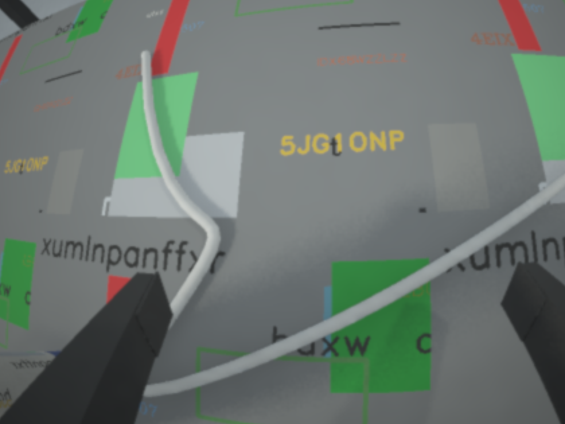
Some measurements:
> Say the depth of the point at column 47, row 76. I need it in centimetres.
The depth is 19.6 cm.
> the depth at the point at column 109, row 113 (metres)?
That's 0.168 m.
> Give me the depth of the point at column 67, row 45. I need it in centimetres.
Somewhere near 20.0 cm.
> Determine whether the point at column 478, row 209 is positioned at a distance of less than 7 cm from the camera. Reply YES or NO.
NO
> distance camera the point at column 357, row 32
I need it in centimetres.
14.6 cm or so.
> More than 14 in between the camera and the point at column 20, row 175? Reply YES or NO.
NO
